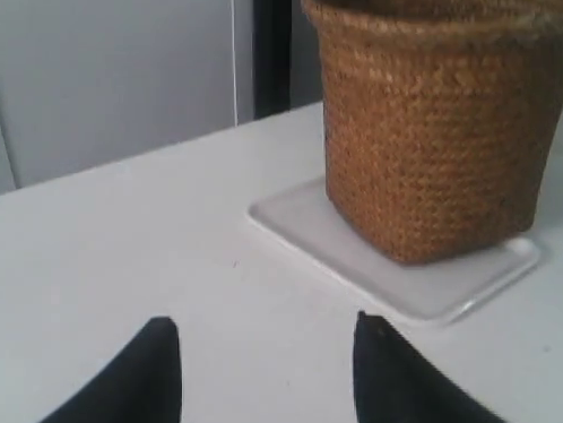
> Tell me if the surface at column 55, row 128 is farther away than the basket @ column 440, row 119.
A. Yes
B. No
A. Yes
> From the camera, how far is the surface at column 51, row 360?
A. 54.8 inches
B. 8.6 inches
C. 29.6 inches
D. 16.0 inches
D. 16.0 inches
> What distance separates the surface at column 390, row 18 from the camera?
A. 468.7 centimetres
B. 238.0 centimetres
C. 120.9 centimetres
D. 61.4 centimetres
D. 61.4 centimetres
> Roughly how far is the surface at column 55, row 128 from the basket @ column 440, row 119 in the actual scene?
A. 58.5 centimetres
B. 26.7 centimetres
A. 58.5 centimetres
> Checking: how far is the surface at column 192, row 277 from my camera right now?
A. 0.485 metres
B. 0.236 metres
A. 0.485 metres
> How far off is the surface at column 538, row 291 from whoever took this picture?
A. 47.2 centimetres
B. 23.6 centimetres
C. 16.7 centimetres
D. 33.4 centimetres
A. 47.2 centimetres
